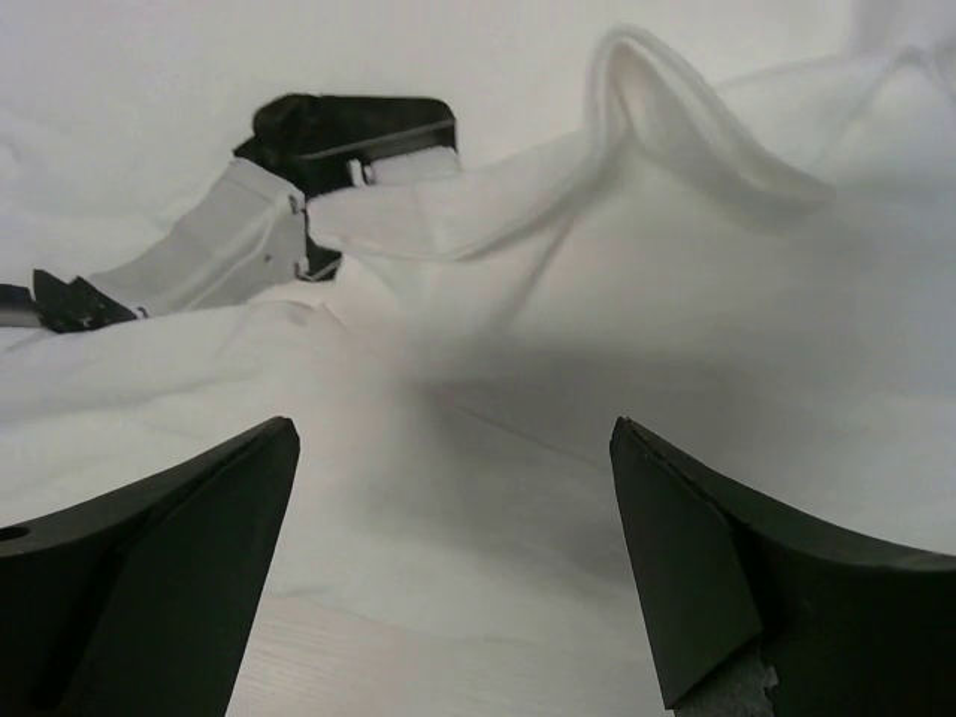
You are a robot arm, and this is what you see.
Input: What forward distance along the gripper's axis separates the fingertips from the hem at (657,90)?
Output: 82 millimeters.
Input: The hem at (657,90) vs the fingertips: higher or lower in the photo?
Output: Higher.
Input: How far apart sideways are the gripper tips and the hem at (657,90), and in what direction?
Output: Right 56 millimeters.
